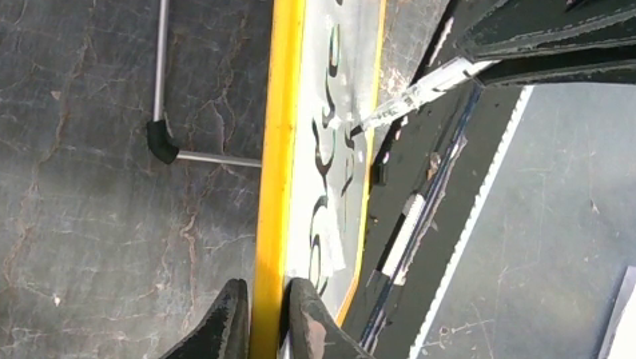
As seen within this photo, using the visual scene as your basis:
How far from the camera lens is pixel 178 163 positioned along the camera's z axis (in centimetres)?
32.9

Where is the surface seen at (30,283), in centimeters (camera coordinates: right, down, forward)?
(-14.7, 5.3, 28.1)

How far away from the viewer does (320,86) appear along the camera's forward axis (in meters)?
0.151

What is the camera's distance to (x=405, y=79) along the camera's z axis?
443 mm

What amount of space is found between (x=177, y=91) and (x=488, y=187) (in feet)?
1.001

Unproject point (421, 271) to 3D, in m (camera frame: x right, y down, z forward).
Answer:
(0.083, 0.075, 0.471)

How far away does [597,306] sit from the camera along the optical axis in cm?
67.5

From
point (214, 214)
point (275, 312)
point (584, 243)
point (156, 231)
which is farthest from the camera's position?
point (584, 243)

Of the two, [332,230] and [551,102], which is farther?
[551,102]

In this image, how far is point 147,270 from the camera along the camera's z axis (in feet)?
1.055

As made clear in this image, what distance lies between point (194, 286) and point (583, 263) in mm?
470

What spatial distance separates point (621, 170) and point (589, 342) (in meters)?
0.199

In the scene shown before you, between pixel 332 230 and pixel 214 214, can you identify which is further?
pixel 214 214

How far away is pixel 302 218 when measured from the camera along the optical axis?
0.141 meters

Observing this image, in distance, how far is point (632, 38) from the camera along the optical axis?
0.649 ft

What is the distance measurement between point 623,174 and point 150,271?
0.571 m

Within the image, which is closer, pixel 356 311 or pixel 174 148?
pixel 174 148

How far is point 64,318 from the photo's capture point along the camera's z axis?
0.293 metres

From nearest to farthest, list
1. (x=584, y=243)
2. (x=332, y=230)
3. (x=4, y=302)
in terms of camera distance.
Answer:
1. (x=332, y=230)
2. (x=4, y=302)
3. (x=584, y=243)

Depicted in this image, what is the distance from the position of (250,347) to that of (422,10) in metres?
0.376

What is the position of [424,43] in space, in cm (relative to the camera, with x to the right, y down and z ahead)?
(8.0, -10.3, 45.5)

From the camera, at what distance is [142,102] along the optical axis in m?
0.313

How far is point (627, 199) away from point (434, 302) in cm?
34.1
